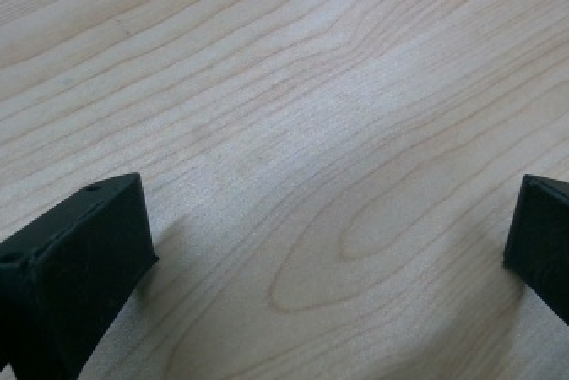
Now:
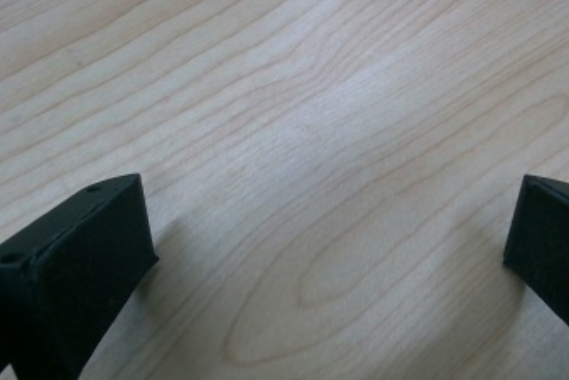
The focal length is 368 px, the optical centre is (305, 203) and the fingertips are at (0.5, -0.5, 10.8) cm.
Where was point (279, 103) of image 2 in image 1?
[319, 74]
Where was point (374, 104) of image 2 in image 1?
[409, 76]
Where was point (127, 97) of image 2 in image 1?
[173, 64]
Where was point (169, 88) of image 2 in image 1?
[213, 57]
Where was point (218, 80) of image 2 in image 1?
[260, 51]
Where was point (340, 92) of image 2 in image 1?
[377, 65]
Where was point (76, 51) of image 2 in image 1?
[124, 21]
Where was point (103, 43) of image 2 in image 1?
[150, 14]
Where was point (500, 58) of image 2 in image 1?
[531, 38]
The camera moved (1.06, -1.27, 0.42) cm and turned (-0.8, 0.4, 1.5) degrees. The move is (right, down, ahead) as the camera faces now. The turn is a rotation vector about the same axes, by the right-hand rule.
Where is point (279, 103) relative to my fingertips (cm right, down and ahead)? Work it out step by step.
In image 1: (319, 74)
Lens distortion: small
Corrected for the turn = (319, 74) rotated by (0.8, -0.4, -1.5) degrees = (313, 68)
Disparity in y = 68 − 103 = -35 px
Pixels from centre = 68 − 203 = -135 px
Depth = (focal length × move down − pixels from centre × move ahead) ÷ disparity = (368 × (-1.27) − (-135) × 0.42) ÷ (-35) = (-467.36 − (-56.7)) ÷ (-35) = -410.66 ÷ (-35) = 11.7 cm
Right of the camera = (x − centre x) × depth ÷ focal length = (279 − 305) × 11.7 ÷ 368 = -0.8 cm
Down from the camera = (y − centre y) × depth ÷ focal length = (103 − 203) × 11.7 ÷ 368 = -3.2 cm
Offset = (right, down, depth) − fingertips = (-0.8, -3.2, 11.7) − (0.5, -0.5, 10.8) = (-1.3, -2.7, 0.9) cm
Between the fingers? no
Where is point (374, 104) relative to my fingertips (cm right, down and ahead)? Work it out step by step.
In image 1: (409, 76)
Lens distortion: small
Corrected for the turn = (409, 76) rotated by (0.8, -0.4, -1.5) degrees = (403, 68)
Disparity in y = 68 − 104 = -36 px
Pixels from centre = 68 − 203 = -135 px
Depth = (focal length × move down − pixels from centre × move ahead) ÷ disparity = (368 × (-1.27) − (-135) × 0.42) ÷ (-36) = (-467.36 − (-56.7)) ÷ (-36) = -410.66 ÷ (-36) = 11.4 cm
Right of the camera = (x − centre x) × depth ÷ focal length = (374 − 305) × 11.4 ÷ 368 = 2.1 cm
Down from the camera = (y − centre y) × depth ÷ focal length = (104 − 203) × 11.4 ÷ 368 = -3.1 cm
Offset = (right, down, depth) − fingertips = (2.1, -3.1, 11.4) − (0.5, -0.5, 10.8) = (1.6, -2.6, 0.6) cm
Between the fingers? no
